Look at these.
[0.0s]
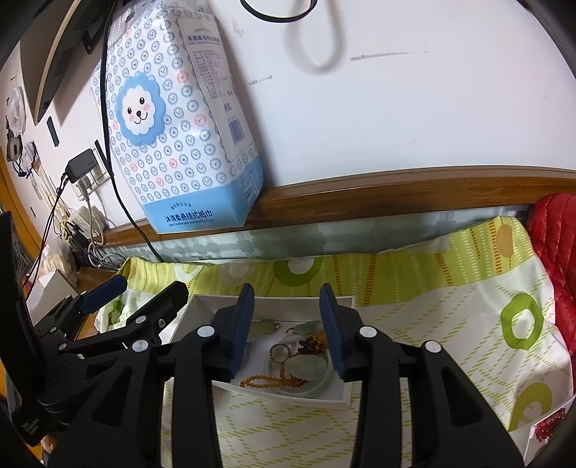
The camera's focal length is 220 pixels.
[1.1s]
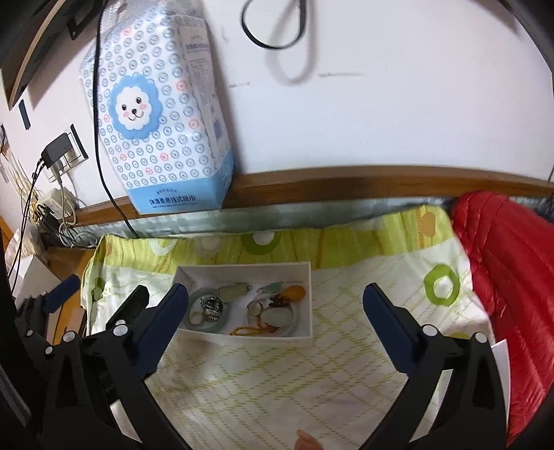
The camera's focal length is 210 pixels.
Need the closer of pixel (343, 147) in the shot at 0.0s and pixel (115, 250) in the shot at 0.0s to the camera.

pixel (343, 147) in the shot at 0.0s

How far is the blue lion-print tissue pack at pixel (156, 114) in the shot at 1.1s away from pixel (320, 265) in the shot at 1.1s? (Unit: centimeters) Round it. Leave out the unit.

28

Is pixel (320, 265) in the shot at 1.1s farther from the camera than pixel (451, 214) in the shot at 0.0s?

yes

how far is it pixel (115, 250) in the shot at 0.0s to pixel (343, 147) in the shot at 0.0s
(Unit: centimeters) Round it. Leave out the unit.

58

